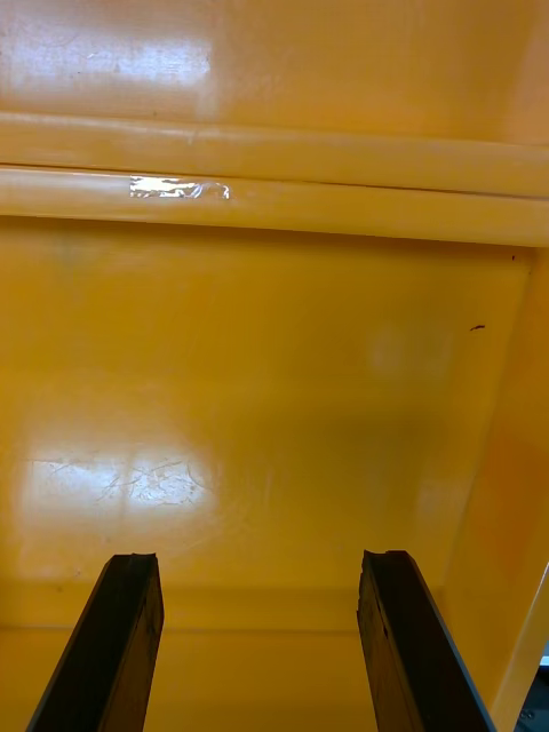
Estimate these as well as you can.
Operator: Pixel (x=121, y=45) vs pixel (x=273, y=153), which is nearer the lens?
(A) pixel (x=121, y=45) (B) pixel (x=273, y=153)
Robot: (B)
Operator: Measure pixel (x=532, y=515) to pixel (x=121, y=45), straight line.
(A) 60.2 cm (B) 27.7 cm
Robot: (B)
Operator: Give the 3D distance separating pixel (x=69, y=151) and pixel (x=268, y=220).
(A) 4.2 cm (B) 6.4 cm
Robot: (B)
